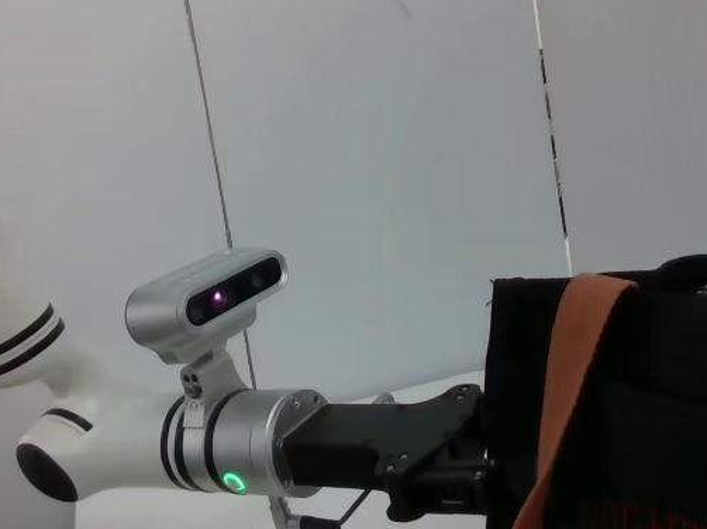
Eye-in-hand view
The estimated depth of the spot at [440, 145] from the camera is 96.5 cm.
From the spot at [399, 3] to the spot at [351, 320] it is 35.7 cm.
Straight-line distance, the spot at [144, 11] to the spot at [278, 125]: 17.5 cm.
